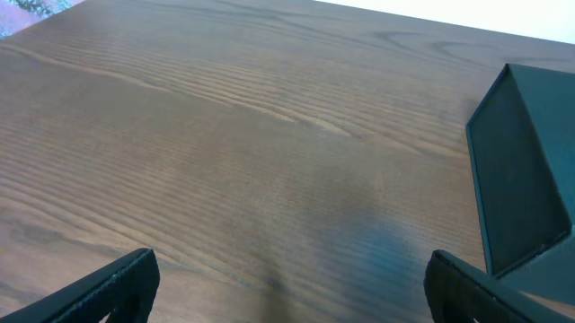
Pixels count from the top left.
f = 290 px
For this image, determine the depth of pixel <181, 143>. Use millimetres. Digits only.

302

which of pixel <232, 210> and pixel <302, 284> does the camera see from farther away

pixel <232, 210>

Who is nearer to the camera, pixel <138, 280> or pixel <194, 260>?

pixel <138, 280>

